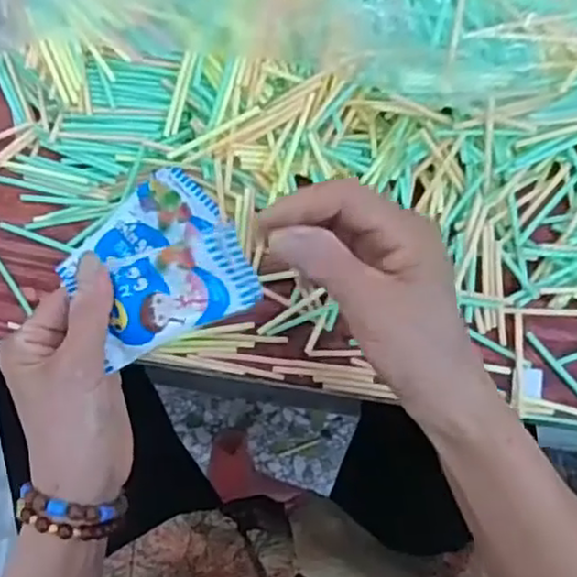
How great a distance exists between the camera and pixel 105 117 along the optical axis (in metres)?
0.44

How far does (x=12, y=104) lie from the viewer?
0.46 m

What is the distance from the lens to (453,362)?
0.34 meters

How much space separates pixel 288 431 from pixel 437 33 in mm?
714

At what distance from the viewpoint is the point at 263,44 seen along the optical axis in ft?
1.42

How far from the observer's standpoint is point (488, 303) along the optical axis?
1.478 feet

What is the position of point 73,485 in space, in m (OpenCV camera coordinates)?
(-0.107, 0.098, 0.322)

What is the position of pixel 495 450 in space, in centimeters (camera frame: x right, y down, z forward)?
(9.4, 7.8, 33.8)

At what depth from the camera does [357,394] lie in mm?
438

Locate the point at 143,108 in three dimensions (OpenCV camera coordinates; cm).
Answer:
(-9.5, -11.2, 44.0)

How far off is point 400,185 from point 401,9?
9.9 centimetres

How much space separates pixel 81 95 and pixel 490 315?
28.8 centimetres

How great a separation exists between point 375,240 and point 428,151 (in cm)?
13.6

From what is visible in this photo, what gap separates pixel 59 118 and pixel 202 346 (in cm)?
17.6

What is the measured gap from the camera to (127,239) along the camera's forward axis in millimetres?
441

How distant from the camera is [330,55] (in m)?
0.44

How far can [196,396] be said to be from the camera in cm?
103.6
